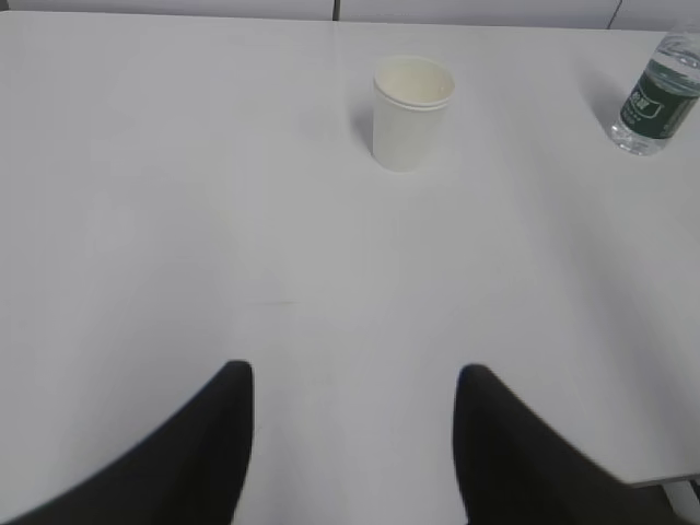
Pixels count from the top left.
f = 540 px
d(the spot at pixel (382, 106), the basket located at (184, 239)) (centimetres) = Not in the image
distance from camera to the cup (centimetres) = 44.9
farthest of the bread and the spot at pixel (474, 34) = Not in frame
